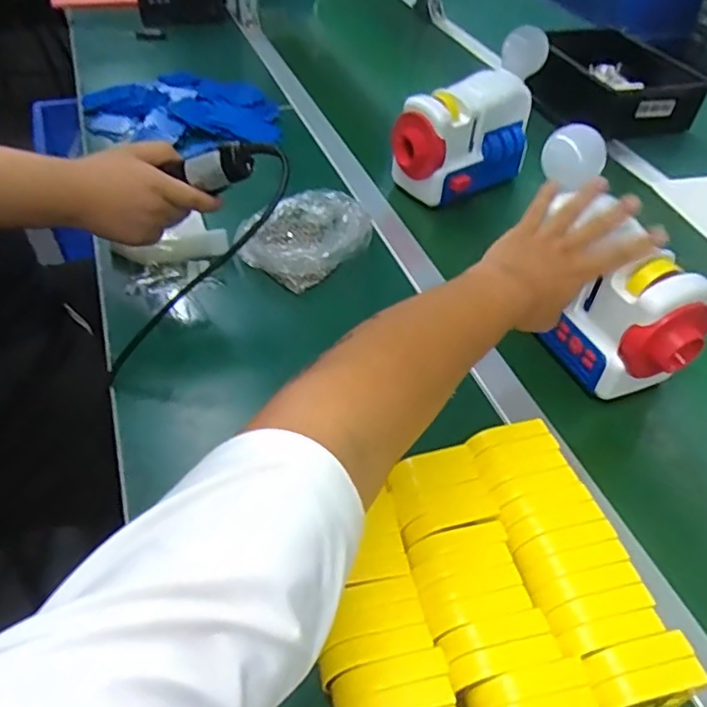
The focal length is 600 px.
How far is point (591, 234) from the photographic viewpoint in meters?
0.532

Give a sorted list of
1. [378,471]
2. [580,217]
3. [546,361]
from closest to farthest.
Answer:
[378,471], [580,217], [546,361]

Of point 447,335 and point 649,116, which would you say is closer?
point 447,335

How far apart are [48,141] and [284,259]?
3.184ft

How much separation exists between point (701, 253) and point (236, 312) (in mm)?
605

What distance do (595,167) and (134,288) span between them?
1.666 feet

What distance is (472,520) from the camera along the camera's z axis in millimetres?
444

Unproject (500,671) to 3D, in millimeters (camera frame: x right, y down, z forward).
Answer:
(92, 199, 373)

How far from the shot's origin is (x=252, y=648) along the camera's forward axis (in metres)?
0.215

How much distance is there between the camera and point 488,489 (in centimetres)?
46.1

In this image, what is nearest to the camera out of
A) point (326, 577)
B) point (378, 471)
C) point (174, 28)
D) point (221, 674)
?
point (221, 674)

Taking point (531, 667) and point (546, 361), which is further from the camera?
point (546, 361)

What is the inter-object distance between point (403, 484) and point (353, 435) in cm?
16.3

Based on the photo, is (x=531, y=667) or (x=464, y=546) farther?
(x=464, y=546)

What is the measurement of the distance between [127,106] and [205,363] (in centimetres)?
52.1

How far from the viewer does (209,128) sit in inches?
36.38

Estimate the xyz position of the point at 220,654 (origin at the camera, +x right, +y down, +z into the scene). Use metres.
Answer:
(-0.046, 0.104, 0.207)

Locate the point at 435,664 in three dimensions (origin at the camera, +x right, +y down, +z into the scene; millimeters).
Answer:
(51, 193, 370)

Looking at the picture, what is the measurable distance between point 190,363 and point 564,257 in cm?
41.8

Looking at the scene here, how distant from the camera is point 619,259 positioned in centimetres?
54.1

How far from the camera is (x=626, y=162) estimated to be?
2.998ft

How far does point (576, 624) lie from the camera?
0.392 metres

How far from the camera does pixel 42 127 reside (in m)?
1.311
